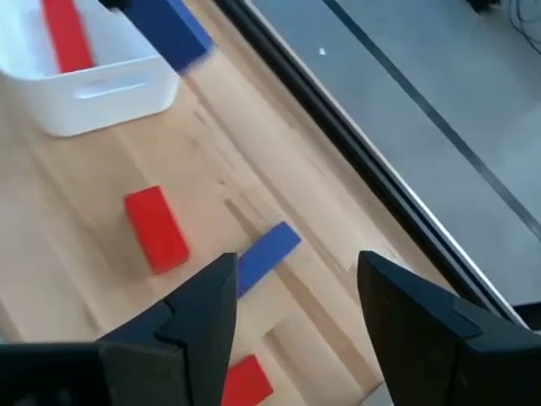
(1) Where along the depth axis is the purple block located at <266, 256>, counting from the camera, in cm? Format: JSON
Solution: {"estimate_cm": 30.7}
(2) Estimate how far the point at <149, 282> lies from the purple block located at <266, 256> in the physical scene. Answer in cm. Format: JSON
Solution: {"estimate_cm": 9.6}
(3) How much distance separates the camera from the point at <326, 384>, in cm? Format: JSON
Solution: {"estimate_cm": 29.4}
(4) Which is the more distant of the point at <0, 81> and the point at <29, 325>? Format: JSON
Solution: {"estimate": "point at <0, 81>"}
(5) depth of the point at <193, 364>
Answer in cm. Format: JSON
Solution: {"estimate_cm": 6.5}
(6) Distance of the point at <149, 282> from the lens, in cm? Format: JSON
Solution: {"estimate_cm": 28.5}
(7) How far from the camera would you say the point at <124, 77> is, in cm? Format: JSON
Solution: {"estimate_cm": 27.6}
